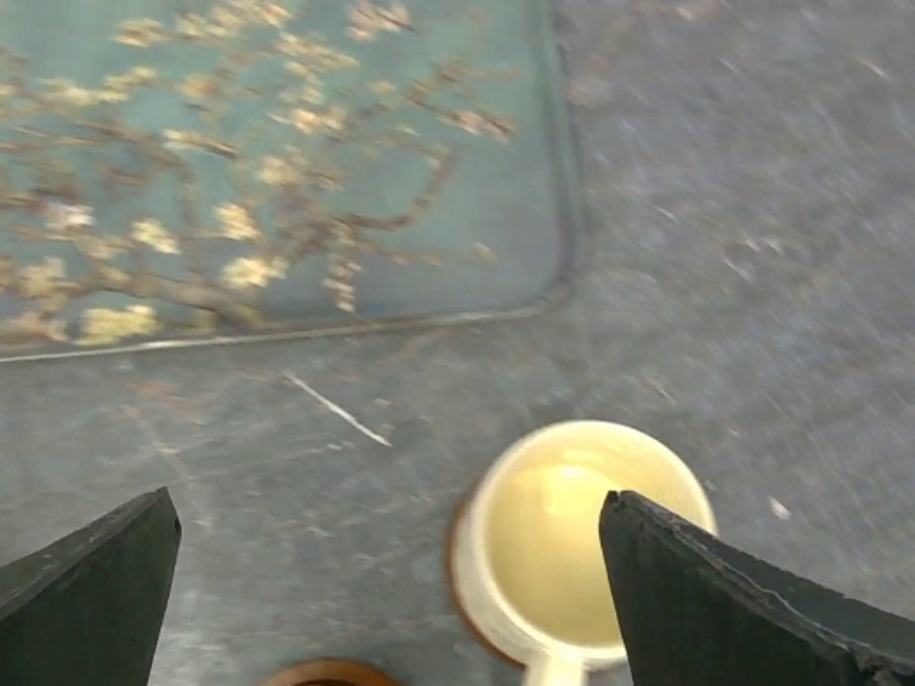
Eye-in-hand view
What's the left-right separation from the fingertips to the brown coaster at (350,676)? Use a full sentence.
For the fingers to line up with the brown coaster at (350,676), the hand should shift 0.019 meters left.

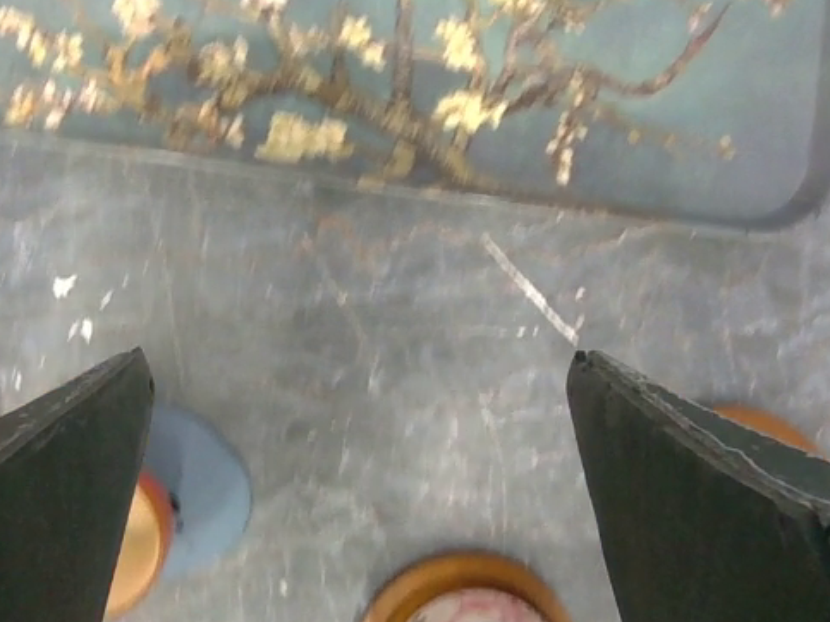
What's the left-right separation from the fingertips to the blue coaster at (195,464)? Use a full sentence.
For the fingers to line up with the blue coaster at (195,464), the hand should shift 0.082 meters left.

